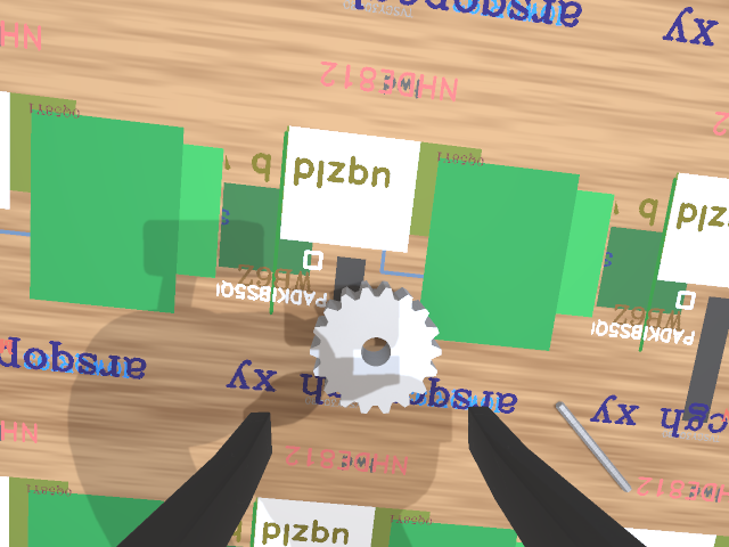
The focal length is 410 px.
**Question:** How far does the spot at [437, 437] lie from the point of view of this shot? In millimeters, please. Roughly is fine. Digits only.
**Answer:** 220

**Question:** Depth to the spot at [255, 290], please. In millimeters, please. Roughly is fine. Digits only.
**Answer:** 207

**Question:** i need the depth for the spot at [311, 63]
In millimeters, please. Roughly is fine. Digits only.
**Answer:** 194

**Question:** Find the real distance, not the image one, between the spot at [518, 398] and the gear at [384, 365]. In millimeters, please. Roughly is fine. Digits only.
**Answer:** 81

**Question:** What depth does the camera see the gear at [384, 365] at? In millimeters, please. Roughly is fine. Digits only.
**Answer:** 192

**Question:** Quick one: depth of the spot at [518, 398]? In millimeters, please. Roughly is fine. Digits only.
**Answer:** 219

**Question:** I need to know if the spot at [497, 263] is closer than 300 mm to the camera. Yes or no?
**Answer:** Yes

